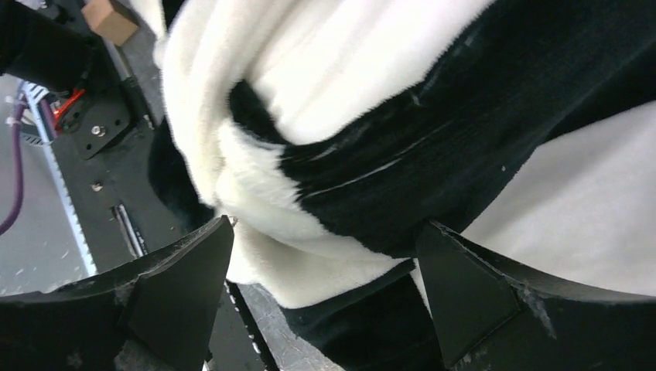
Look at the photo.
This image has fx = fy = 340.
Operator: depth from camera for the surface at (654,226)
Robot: That's 19 centimeters.
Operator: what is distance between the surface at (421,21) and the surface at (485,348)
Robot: Roughly 9 centimeters in a straight line.
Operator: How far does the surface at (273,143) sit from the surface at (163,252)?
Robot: Best guess: 5 centimeters.
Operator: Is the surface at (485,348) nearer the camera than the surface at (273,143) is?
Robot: yep
